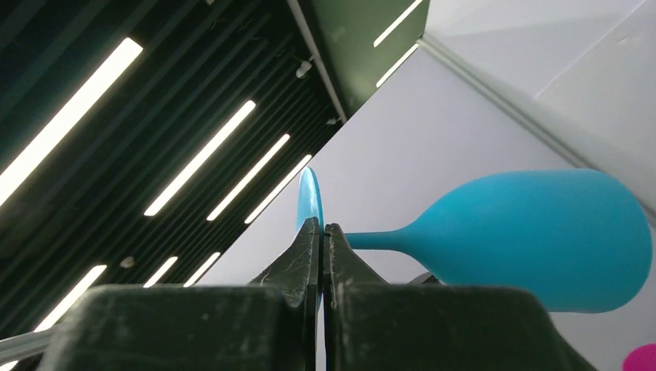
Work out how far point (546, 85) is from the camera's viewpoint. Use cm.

Around 73.8 cm.

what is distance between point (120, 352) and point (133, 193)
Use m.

Roughly 2.453 m in a straight line.

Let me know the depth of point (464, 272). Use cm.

I'd say 14.6 cm.

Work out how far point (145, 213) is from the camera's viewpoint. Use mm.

That's 2368 mm.

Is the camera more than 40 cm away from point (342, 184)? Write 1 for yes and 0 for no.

1

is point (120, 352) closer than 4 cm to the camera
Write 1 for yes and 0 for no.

1

